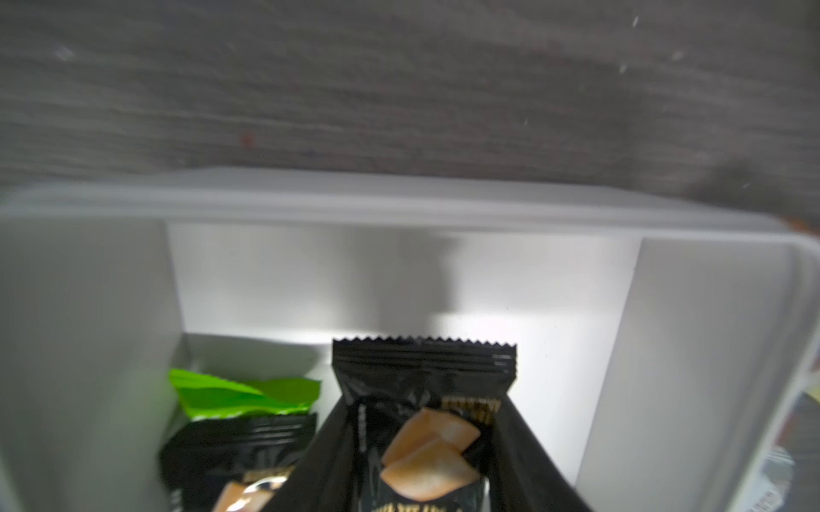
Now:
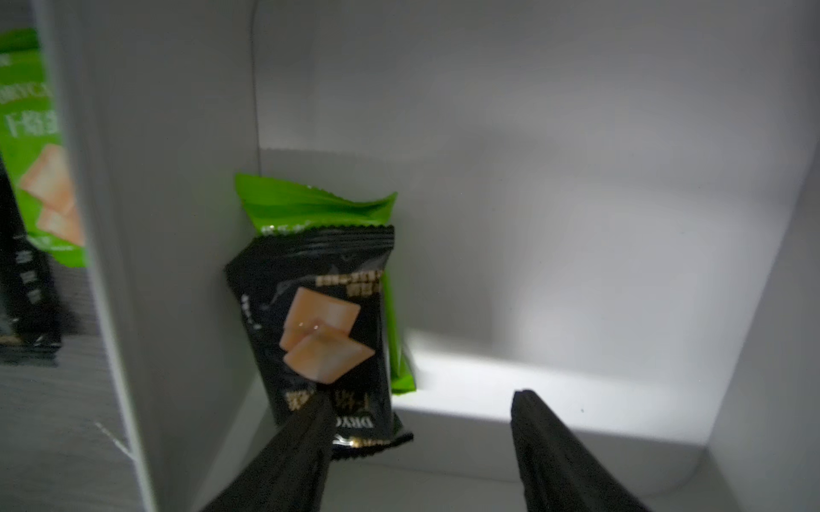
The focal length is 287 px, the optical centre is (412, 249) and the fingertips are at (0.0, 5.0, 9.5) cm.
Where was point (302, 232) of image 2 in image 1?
[234, 420]
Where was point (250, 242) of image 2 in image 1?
[185, 426]
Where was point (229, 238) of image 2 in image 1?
[163, 428]
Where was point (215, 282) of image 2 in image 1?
[150, 473]
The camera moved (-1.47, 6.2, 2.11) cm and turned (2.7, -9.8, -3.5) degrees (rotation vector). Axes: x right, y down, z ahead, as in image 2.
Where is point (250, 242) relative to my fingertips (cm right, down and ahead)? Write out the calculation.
Same point in image 1: (185, 426)
Lens distortion: small
Without the rotation = (185, 426) rotated by (-2.7, 9.8, 3.5) degrees = (242, 412)
Shift in y = 412 - 242 = 170 px
Pixels from centre = 412 - 249 = 163 px
Depth = (focal length * move down - pixels from centre * move ahead) / shift = (287 * 6.2 - 163 * 2.11) / 170 = (1779.4 - 343.93) / 170 = 1435.47 / 170 = 8.4 cm
Right of the camera = (x - centre x) * depth / focal length = (250 - 412) * 8.4 / 287 = -4.7 cm
Down from the camera = (y - centre y) * depth / focal length = (242 - 249) * 8.4 / 287 = -0.2 cm
Offset = (right, down, depth) - fingertips = (-4.7, -0.2, 8.4) - (0.0, 5.0, 9.5) = (-4.7, -5.2, -1.1) cm
Between the fingers? no
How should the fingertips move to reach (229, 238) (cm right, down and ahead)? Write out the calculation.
Same point in image 1: (163, 428)
Lens distortion: small
Without the rotation = (163, 428) rotated by (-2.7, 9.8, 3.5) degrees = (224, 411)
Shift in y = 411 - 238 = 173 px
Pixels from centre = 411 - 249 = 162 px
Depth = (focal length * move down - pixels from centre * move ahead) / shift = (287 * 6.2 - 162 * 2.11) / 173 = (1779.4 - 341.82) / 173 = 1437.58 / 173 = 8.3 cm
Right of the camera = (x - centre x) * depth / focal length = (229 - 412) * 8.3 / 287 = -5.3 cm
Down from the camera = (y - centre y) * depth / focal length = (238 - 249) * 8.3 / 287 = -0.3 cm
Offset = (right, down, depth) - fingertips = (-5.3, -0.3, 8.3) - (0.0, 5.0, 9.5) = (-5.3, -5.3, -1.2) cm
Between the fingers? no
